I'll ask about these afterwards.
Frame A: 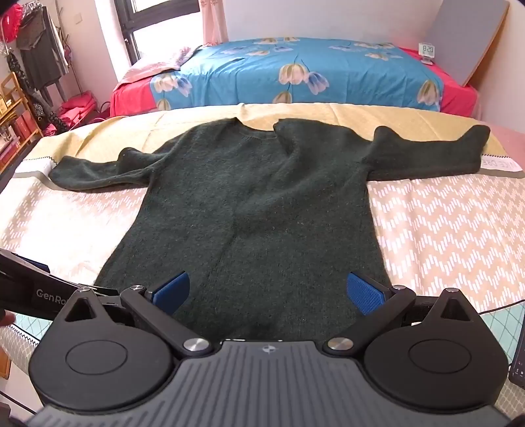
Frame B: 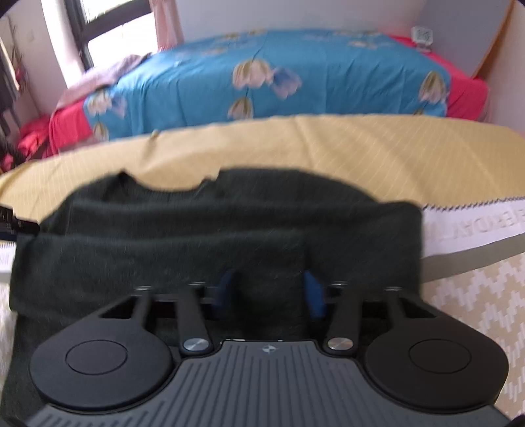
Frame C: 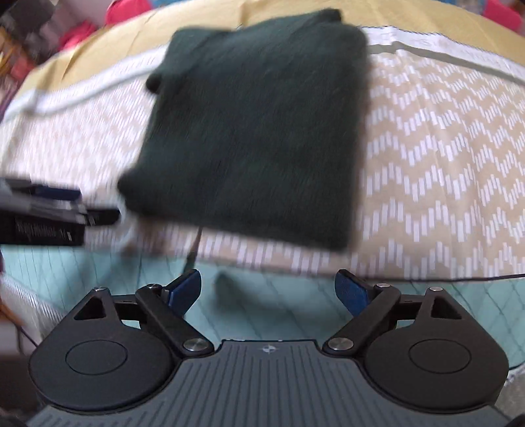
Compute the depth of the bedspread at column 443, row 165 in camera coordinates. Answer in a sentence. Along the camera's viewing axis, the bedspread at column 443, row 165 is 17.2 centimeters out.
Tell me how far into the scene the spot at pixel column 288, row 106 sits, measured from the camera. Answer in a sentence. The distance between the lens and the spot at pixel column 288, row 106 is 15.5 centimeters.
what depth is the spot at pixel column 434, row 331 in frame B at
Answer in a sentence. The spot at pixel column 434, row 331 in frame B appears at a camera distance of 5.4 centimeters.
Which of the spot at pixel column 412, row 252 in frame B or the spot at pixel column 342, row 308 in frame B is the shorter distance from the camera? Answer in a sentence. Of the spot at pixel column 412, row 252 in frame B and the spot at pixel column 342, row 308 in frame B, the camera is closer to the spot at pixel column 342, row 308 in frame B.
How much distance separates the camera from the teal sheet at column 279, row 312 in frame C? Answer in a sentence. The camera sees the teal sheet at column 279, row 312 in frame C at a depth of 16.0 centimeters.
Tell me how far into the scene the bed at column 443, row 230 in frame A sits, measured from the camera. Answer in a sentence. Relative to the camera, the bed at column 443, row 230 in frame A sits at a depth of 31.0 centimeters.
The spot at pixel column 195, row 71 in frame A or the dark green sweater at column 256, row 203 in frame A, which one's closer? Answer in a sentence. The dark green sweater at column 256, row 203 in frame A and the spot at pixel column 195, row 71 in frame A differ in depth, and the closer of them is the dark green sweater at column 256, row 203 in frame A.
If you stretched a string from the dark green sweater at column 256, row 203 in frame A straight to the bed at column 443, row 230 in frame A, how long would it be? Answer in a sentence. A straight line from the dark green sweater at column 256, row 203 in frame A to the bed at column 443, row 230 in frame A would be 29.5 centimeters long.
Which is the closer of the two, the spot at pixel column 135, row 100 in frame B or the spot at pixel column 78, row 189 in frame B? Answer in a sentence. Depth-wise, of the spot at pixel column 135, row 100 in frame B and the spot at pixel column 78, row 189 in frame B, the nearer is the spot at pixel column 78, row 189 in frame B.
